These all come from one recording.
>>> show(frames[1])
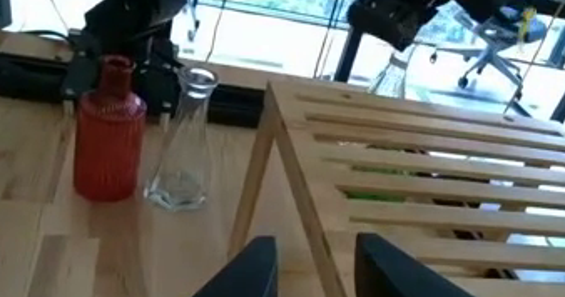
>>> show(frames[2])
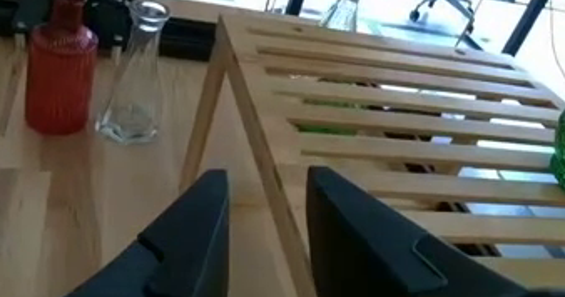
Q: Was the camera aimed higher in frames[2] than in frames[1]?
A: no
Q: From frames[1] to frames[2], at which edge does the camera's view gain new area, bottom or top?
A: bottom
